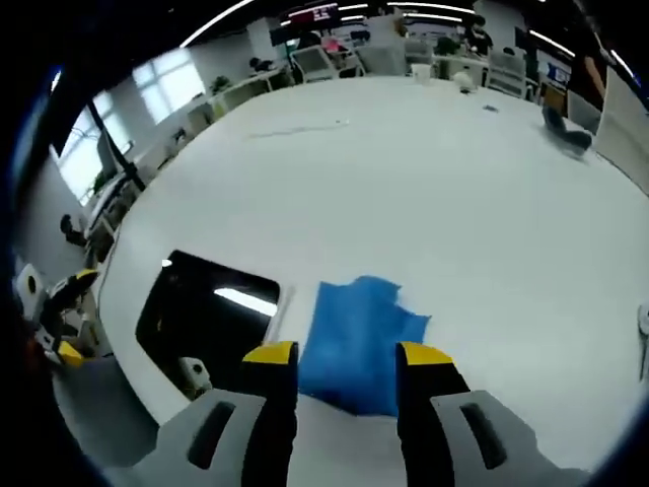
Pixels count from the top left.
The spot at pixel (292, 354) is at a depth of 8.9 centimeters.
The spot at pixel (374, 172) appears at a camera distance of 27.7 centimeters.
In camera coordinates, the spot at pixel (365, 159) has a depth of 30.1 centimeters.
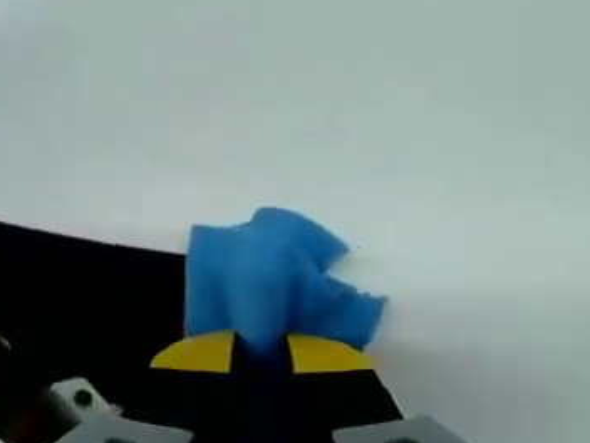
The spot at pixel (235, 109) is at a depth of 16.6 centimeters.
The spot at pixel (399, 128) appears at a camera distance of 15.2 centimeters.
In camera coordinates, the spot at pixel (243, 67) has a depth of 16.9 centimeters.
